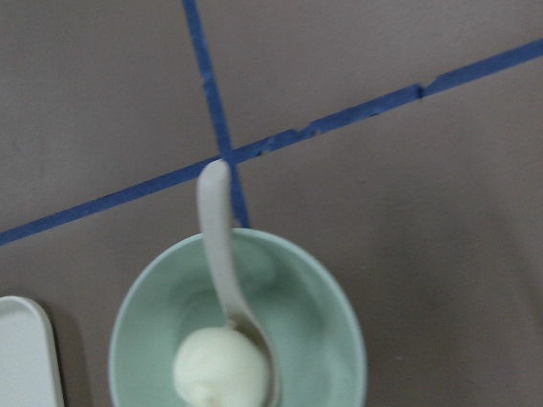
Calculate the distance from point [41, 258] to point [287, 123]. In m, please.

0.210m

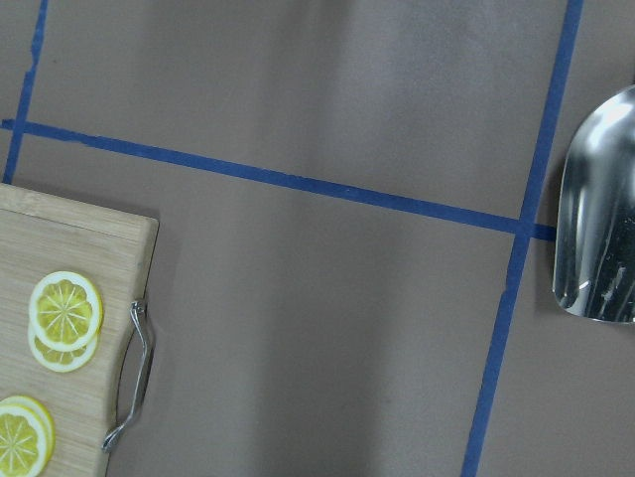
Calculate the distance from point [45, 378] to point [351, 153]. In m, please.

0.286m

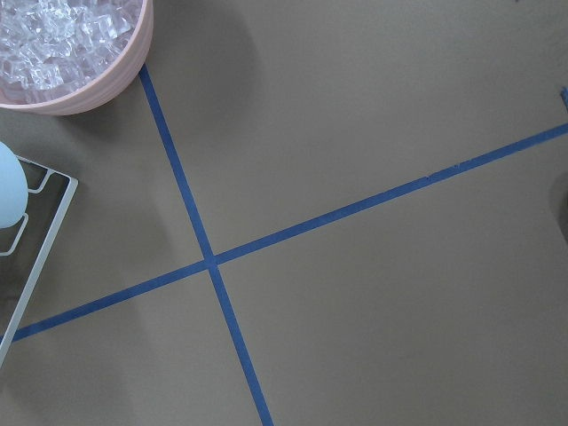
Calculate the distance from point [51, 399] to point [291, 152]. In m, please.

0.340m

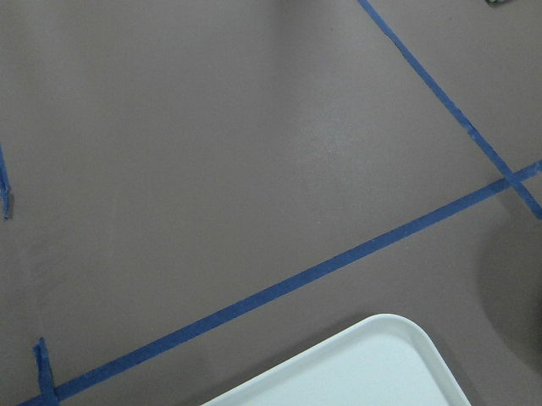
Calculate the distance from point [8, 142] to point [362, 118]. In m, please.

0.324m

